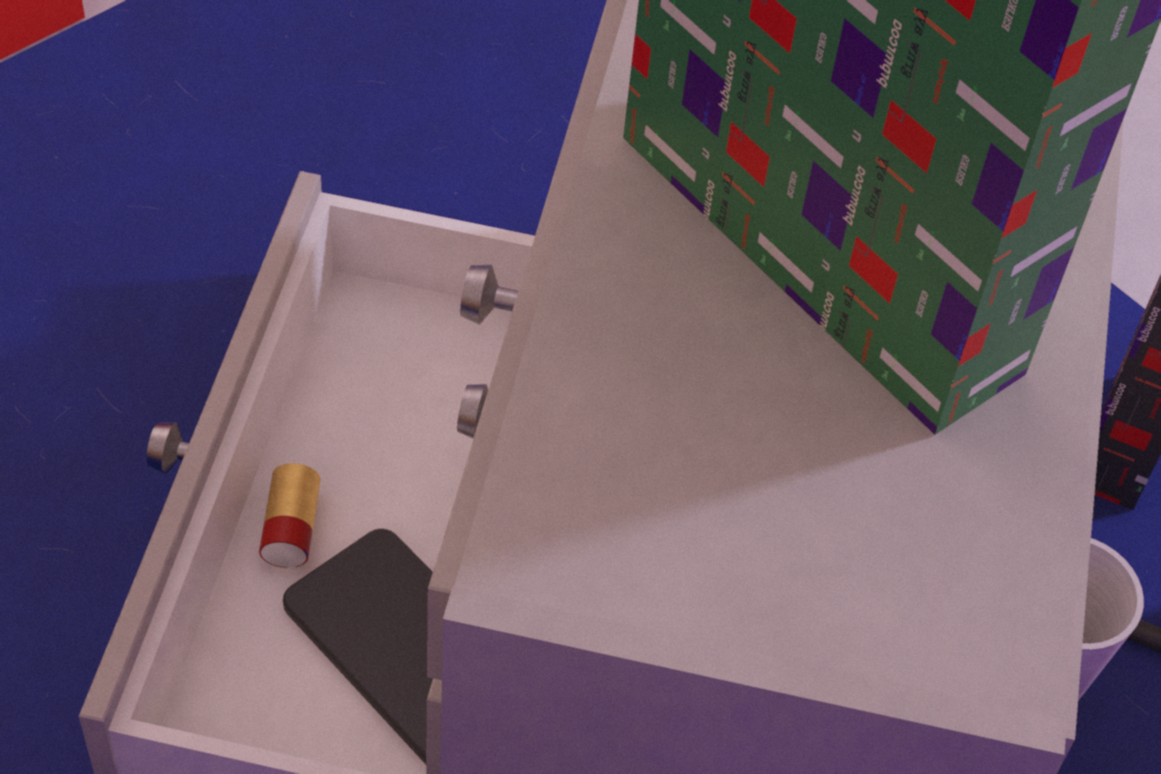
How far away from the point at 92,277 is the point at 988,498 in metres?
0.614

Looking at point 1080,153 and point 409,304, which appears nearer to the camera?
point 1080,153

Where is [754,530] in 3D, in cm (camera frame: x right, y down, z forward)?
(6.8, 5.6, 82.7)

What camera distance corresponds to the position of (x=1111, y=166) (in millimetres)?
958

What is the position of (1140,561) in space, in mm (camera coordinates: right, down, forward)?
(311, 97, 1172)

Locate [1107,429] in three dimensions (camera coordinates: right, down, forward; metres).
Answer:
(0.287, 0.023, 1.152)

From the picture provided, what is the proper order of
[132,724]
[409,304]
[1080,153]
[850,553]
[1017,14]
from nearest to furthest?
1. [1017,14]
2. [1080,153]
3. [850,553]
4. [132,724]
5. [409,304]

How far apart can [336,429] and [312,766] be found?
0.242 m

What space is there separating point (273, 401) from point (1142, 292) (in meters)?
1.449

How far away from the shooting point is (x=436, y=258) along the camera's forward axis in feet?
3.969

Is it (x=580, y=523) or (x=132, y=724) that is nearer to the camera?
(x=580, y=523)

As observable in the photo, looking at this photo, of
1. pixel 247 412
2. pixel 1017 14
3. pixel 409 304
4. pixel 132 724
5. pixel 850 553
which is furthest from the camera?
pixel 409 304

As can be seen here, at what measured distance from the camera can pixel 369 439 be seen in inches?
45.95

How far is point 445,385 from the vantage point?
1193mm

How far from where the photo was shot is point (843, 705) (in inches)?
30.78

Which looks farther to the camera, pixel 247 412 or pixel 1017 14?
pixel 247 412

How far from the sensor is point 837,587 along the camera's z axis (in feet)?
2.668

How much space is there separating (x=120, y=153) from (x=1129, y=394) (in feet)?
2.045

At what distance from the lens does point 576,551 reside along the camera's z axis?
816mm

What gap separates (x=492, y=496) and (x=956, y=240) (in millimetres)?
204

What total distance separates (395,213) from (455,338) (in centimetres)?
8.0

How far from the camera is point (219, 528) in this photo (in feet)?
3.574

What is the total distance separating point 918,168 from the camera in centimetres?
78.2
